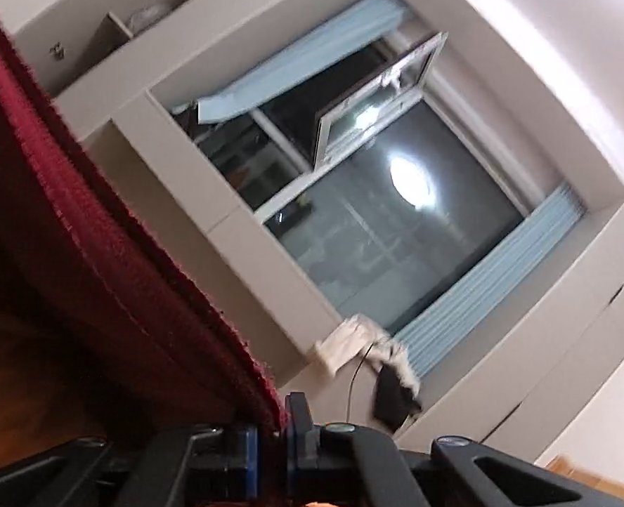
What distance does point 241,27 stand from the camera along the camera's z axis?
7.507 feet

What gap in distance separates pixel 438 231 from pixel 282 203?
3.139 ft

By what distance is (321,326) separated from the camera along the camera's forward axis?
209.6 cm

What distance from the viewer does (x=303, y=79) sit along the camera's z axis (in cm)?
277.7

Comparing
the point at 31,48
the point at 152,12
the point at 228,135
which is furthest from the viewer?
the point at 228,135

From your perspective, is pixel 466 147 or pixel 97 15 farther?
pixel 466 147

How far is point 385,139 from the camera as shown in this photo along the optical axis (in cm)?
308.1

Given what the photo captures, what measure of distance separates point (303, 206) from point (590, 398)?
1.856m

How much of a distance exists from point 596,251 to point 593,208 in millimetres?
521

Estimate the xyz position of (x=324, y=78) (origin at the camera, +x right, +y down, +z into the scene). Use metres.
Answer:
(0.081, -1.002, 2.866)

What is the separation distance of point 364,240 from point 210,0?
1564 mm

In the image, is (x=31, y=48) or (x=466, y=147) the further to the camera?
(x=466, y=147)

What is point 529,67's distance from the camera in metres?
2.441

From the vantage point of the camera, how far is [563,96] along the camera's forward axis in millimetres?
2424

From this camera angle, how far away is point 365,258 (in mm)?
2988

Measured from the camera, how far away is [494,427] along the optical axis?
6.902 ft

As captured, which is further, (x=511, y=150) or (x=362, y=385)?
(x=511, y=150)

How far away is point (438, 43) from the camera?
2.543 metres

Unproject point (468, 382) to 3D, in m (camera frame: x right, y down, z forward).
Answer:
(0.678, 0.543, 2.123)

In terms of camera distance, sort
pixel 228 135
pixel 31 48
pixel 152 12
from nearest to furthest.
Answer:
pixel 31 48 < pixel 152 12 < pixel 228 135

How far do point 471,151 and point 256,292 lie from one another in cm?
174.1

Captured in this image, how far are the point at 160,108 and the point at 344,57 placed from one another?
4.032ft

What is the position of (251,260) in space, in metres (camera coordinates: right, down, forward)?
(-0.244, 0.030, 2.111)
